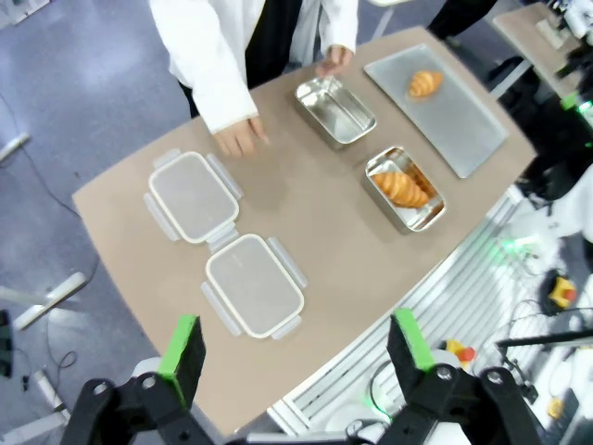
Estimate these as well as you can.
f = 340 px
For an observer opposite the camera and looking at it, does the golden croissant at pixel (396, 184) appear to the left of the clip-lock lid at pixel (188, 190)?
A: no
B: yes
B
Which side of the clip-lock lid at pixel (188, 190) is the inner side, facing the golden croissant at pixel (396, 184), in the image, right or left?
A: right
B: left
A
